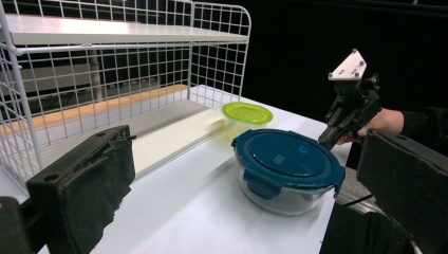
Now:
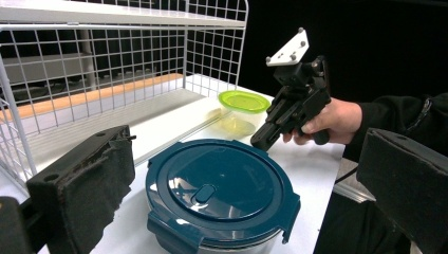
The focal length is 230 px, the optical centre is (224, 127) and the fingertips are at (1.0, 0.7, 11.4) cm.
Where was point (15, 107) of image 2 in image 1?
[30, 118]
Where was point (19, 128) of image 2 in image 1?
[33, 139]
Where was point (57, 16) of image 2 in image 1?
[71, 38]
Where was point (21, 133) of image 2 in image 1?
[35, 144]
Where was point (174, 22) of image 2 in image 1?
[180, 39]
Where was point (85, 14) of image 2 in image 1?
[96, 35]
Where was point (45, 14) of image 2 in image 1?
[60, 37]
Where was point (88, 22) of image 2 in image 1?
[98, 43]
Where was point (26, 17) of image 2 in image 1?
[43, 40]
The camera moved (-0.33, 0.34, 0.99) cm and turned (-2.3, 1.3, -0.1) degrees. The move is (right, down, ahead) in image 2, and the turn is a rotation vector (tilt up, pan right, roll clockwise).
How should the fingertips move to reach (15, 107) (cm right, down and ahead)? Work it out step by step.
Same point in image 1: (30, 118)
Lens distortion: small
With the camera's turn undone = (30, 118) rotated by (2.3, -1.3, 0.1) degrees = (20, 108)
Shift in x = 20 − 15 = 5 px, too small to triangulate
Depth ≈ 18.8 cm
Right of the camera = (x − centre x) × depth ÷ focal length = (15 − 224) × 18.8 ÷ 230 = -17.1 cm
Down from the camera = (y − centre y) × depth ÷ focal length = (107 − 127) × 18.8 ÷ 230 = -1.6 cm
Offset = (right, down, depth) − fingertips = (-17.1, -1.6, 18.8) − (1.0, 0.7, 11.4) = (-18.1, -2.3, 7.4) cm
Between the fingers? no
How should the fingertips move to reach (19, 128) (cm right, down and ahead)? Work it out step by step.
Same point in image 1: (33, 139)
Lens distortion: small
With the camera's turn undone = (33, 139) rotated by (2.3, -1.3, 0.1) degrees = (24, 130)
Shift in x = 24 − 19 = 5 px, too small to triangulate
Depth ≈ 19.6 cm
Right of the camera = (x − centre x) × depth ÷ focal length = (19 − 224) × 19.6 ÷ 230 = -17.5 cm
Down from the camera = (y − centre y) × depth ÷ focal length = (128 − 127) × 19.6 ÷ 230 = 0.1 cm
Offset = (right, down, depth) − fingertips = (-17.5, 0.1, 19.6) − (1.0, 0.7, 11.4) = (-18.5, -0.6, 8.2) cm
Between the fingers? no
